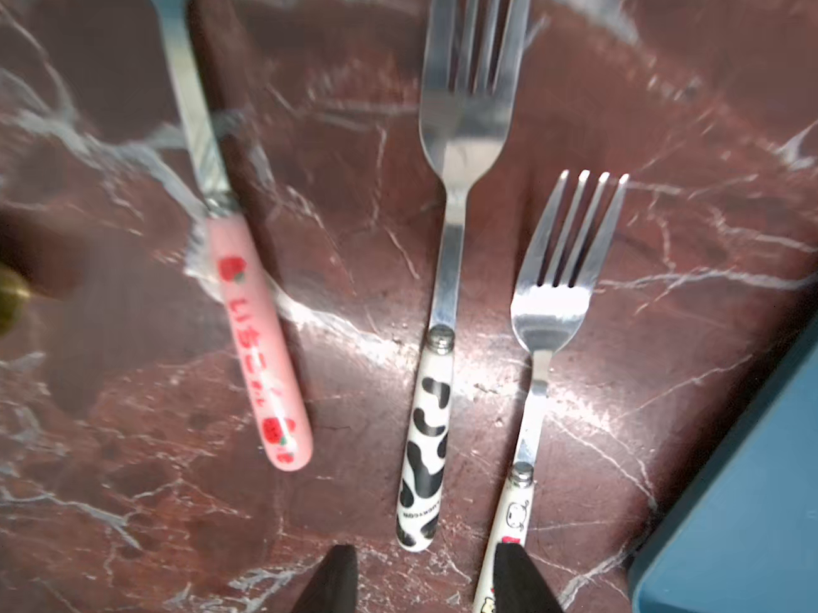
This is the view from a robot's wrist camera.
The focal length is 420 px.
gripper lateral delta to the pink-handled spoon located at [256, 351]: 5 cm to the left
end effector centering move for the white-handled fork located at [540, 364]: 4 cm to the right, then 2 cm up
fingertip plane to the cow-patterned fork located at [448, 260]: 6 cm
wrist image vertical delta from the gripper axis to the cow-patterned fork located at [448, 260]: 5 cm up
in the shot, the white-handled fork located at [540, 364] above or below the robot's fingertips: above
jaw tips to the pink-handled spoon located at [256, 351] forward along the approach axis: 4 cm
